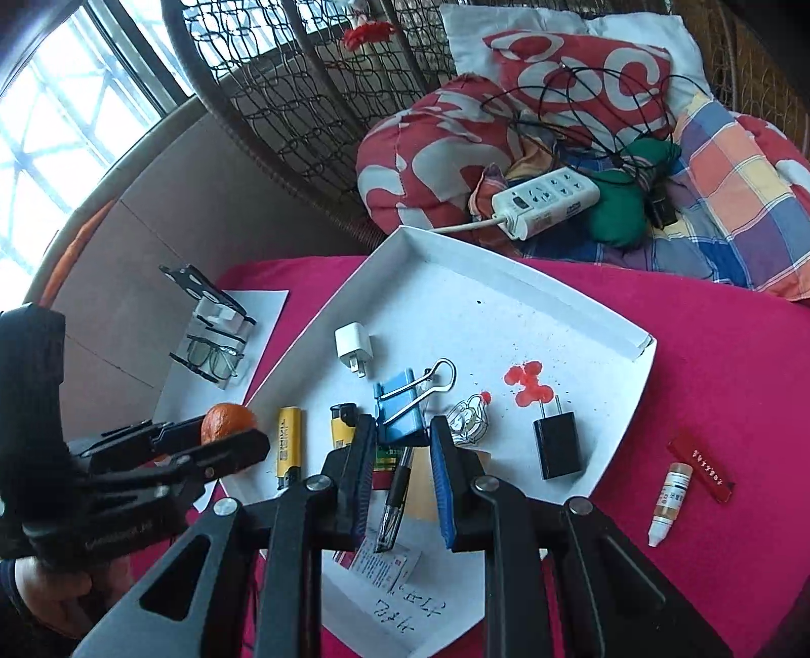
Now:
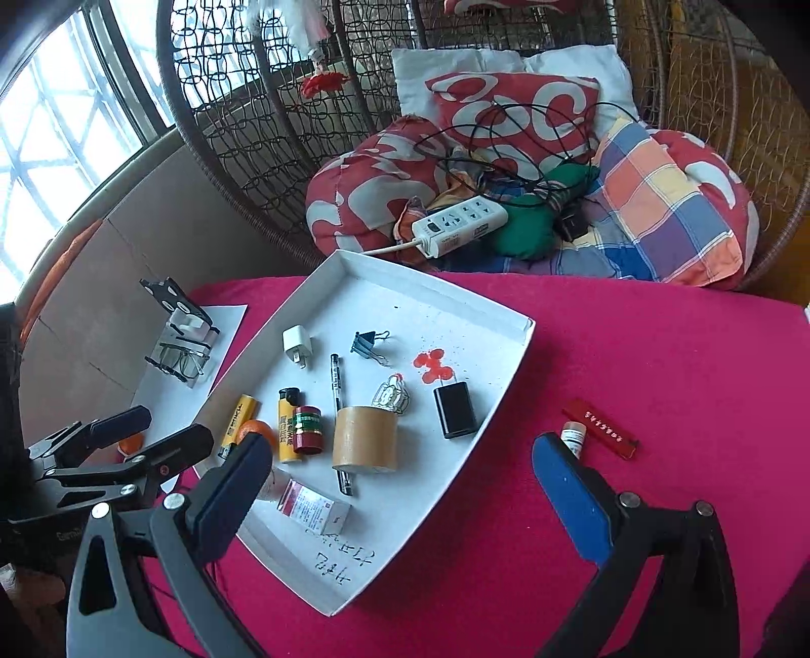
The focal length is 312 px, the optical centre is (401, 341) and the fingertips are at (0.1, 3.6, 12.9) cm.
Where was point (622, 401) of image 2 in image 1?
[732, 438]
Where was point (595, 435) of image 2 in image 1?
[699, 478]
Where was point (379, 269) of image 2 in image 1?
[455, 252]
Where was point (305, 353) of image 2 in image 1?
[363, 358]
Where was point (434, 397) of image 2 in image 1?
[533, 428]
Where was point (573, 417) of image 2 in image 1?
[682, 457]
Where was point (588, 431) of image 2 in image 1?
[694, 474]
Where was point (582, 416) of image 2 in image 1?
[690, 455]
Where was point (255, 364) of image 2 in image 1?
[301, 365]
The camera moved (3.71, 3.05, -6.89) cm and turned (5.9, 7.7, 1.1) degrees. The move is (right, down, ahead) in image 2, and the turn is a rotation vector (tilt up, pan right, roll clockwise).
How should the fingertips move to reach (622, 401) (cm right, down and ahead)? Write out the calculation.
In image 1: (732, 438)
Lens distortion: too large to triangulate
Estimated depth ≈ 22.9 cm
Right of the camera ≈ 20.2 cm
Down from the camera ≈ 5.5 cm
Offset = (right, down, depth) - fingertips = (20.2, 5.5, 22.9) - (0.1, 3.6, 12.9) = (20.1, 1.9, 10.0) cm
Between the fingers? no
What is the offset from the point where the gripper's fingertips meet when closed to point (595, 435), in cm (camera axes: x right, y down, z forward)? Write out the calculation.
In image 1: (699, 478)
Lens distortion: too large to triangulate
Estimated depth ≈ 21.7 cm
Right of the camera ≈ 16.3 cm
Down from the camera ≈ 7.9 cm
Offset = (right, down, depth) - fingertips = (16.3, 7.9, 21.7) - (0.1, 3.6, 12.9) = (16.2, 4.3, 8.8) cm
Between the fingers? no
